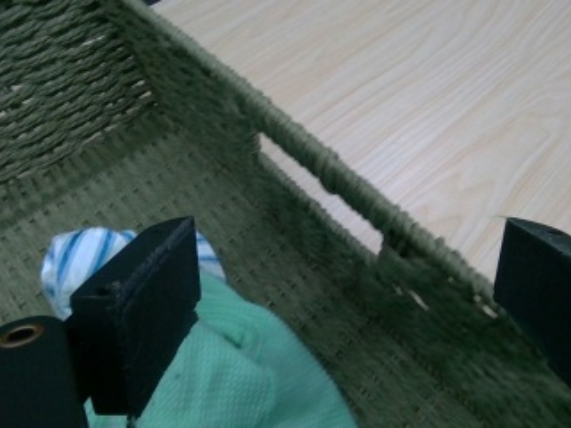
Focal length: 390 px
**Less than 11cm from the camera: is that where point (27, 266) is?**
No.

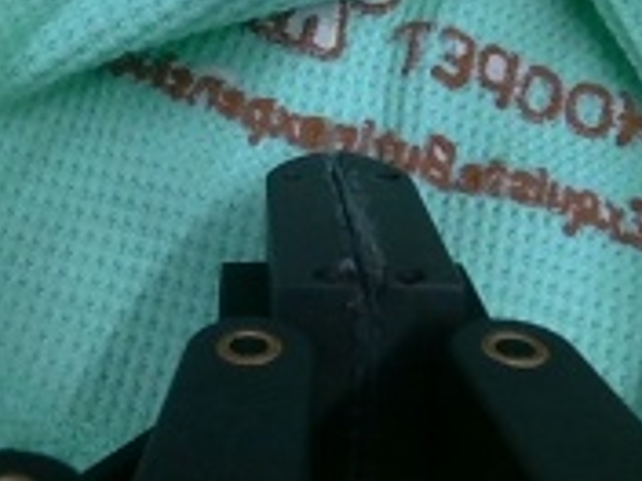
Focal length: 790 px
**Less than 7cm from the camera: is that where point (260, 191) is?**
No.

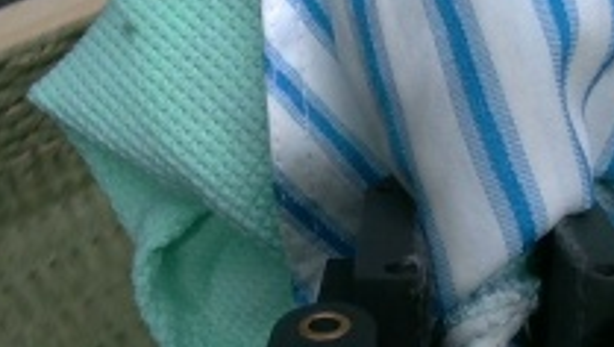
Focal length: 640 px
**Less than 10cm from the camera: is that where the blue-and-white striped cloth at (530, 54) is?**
Yes.

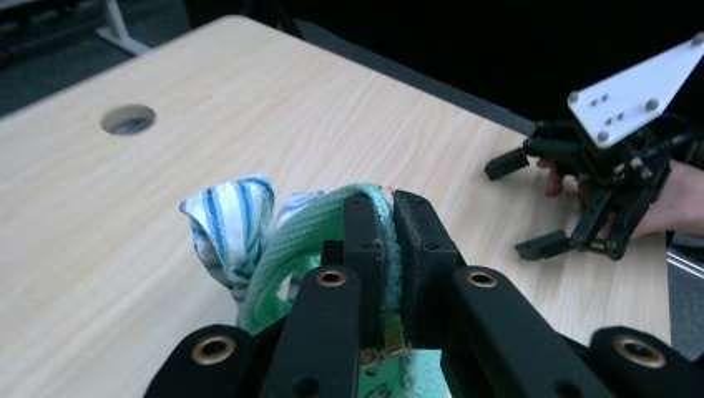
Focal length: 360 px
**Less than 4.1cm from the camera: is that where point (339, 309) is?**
No.

